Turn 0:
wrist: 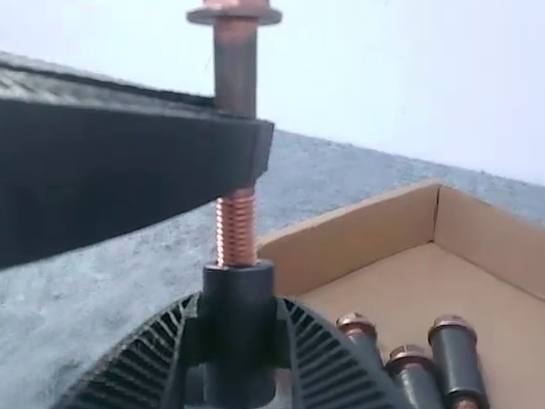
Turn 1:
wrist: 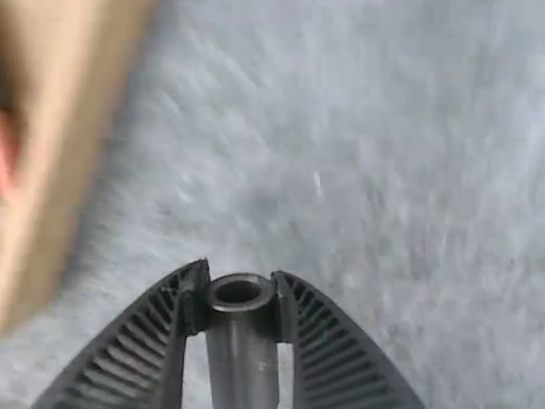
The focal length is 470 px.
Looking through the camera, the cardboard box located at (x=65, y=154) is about 14 centimetres away.
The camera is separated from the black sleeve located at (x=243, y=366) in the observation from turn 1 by 11 centimetres.
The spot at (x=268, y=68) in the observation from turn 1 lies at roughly 17 centimetres from the camera.
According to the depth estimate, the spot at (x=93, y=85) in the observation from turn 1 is 14 centimetres from the camera.
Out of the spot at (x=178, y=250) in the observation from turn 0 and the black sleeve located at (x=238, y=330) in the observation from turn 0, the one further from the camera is the spot at (x=178, y=250) in the observation from turn 0.
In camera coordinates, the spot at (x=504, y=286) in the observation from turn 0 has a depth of 27 centimetres.
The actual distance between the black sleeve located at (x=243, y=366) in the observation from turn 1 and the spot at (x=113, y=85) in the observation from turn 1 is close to 10 centimetres.
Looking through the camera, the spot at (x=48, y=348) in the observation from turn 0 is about 23 centimetres away.
